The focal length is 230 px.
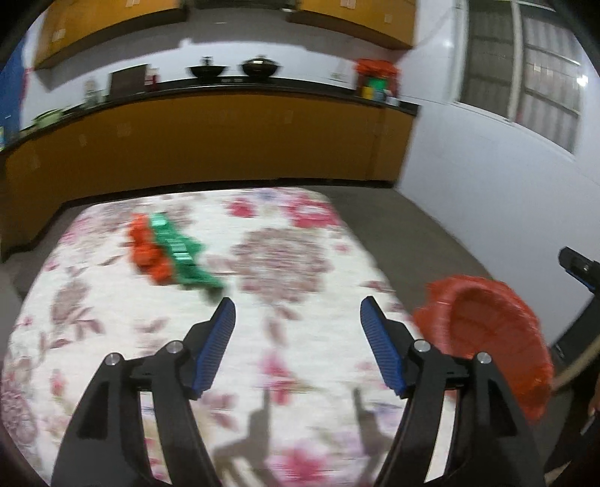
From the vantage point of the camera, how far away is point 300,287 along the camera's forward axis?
0.27 metres

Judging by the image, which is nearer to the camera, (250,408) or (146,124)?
(250,408)

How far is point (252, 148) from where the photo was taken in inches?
58.55

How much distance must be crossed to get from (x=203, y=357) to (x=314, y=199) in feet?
1.38

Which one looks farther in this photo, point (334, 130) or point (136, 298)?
point (334, 130)

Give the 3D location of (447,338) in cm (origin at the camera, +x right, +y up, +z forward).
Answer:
(17.7, -11.1, 21.4)

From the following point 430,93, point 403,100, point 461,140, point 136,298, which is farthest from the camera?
point 403,100

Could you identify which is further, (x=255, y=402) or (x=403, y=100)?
(x=403, y=100)

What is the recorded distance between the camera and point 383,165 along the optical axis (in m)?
1.85

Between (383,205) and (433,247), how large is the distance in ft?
1.79

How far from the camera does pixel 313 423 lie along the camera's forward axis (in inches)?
5.66

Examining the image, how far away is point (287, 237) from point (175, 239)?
0.16 metres

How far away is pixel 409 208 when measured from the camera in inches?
69.36

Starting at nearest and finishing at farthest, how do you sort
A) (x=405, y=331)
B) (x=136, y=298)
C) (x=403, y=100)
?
1. (x=405, y=331)
2. (x=136, y=298)
3. (x=403, y=100)

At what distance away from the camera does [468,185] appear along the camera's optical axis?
126.5cm

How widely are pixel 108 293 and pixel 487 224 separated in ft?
5.84

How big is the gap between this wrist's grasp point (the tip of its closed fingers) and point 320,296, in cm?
13.4

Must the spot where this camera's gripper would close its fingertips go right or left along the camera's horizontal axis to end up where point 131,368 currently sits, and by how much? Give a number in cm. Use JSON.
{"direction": "left", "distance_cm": 5.9}

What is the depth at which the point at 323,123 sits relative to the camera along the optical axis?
1505 millimetres

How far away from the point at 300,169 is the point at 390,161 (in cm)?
83.9

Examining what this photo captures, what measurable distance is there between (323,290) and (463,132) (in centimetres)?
173.2

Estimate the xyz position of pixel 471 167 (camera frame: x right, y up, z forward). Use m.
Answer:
(1.211, 0.544, 1.214)

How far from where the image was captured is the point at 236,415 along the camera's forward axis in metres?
0.14

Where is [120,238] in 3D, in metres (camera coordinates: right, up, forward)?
(-0.290, 0.010, 0.292)

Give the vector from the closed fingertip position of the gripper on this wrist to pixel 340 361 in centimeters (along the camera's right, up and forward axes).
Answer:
(3.9, -7.5, 6.4)

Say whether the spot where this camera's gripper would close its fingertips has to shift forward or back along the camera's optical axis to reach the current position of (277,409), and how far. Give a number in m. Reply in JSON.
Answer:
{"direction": "forward", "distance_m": 0.021}

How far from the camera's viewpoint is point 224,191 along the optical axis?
43.4cm
